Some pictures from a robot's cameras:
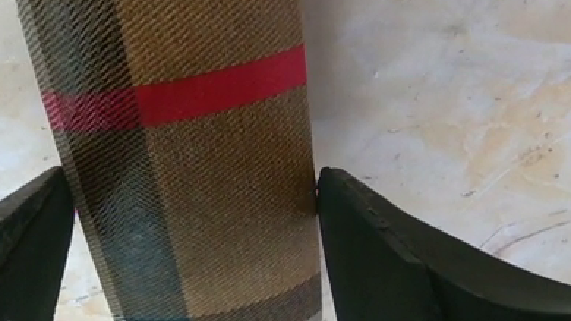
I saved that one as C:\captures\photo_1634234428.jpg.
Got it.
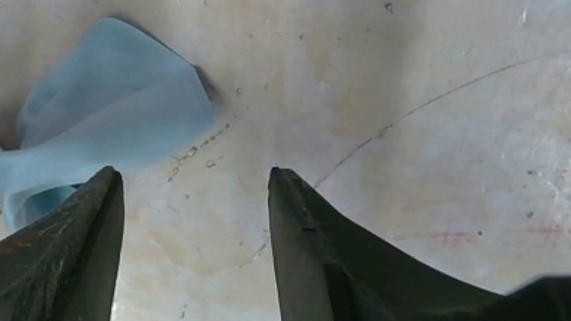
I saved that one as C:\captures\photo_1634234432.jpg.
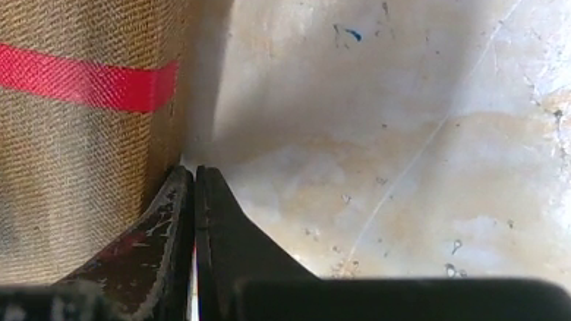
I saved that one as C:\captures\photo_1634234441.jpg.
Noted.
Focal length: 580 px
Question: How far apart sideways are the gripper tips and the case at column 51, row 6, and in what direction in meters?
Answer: 0.027 to the left

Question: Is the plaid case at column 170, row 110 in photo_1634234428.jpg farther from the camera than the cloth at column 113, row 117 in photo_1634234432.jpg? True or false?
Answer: false

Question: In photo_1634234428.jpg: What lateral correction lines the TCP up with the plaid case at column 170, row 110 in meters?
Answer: 0.006 to the left

